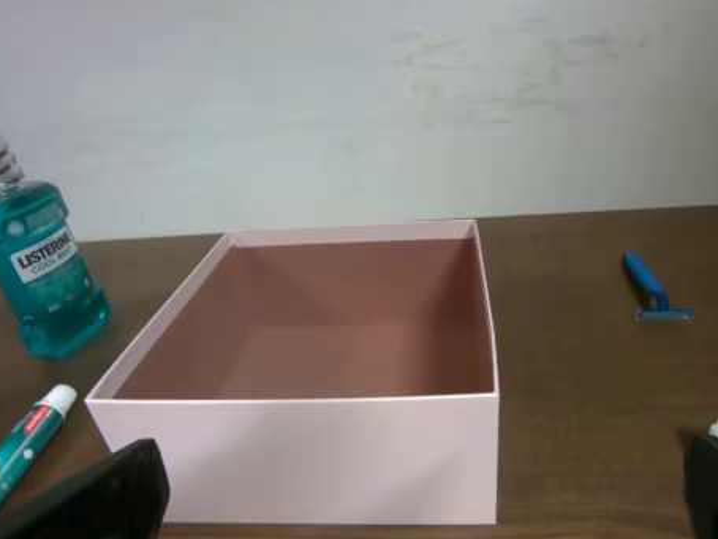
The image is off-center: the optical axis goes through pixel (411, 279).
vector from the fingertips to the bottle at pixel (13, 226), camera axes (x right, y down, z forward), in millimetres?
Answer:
(-299, -75, 287)
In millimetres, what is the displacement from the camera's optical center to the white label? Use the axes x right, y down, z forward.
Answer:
(-289, -18, 402)
